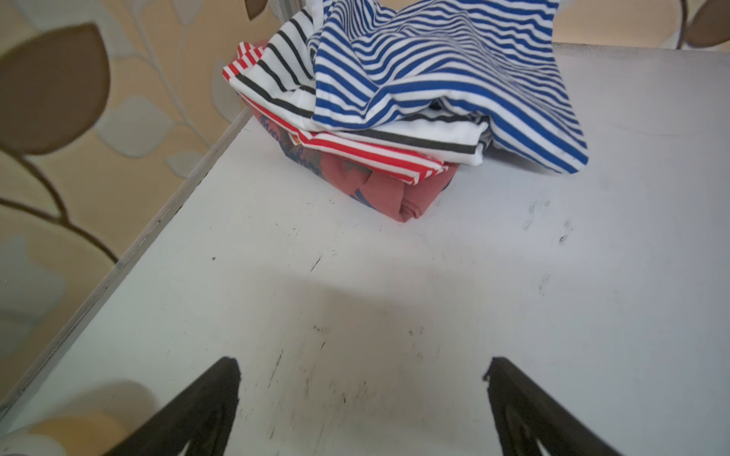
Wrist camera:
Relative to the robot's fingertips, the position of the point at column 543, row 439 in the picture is lower.
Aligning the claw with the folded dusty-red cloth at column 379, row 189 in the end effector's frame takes 0.5 inches to the right and 1.0 inches up.
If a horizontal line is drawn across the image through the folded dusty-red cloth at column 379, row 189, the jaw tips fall below it.
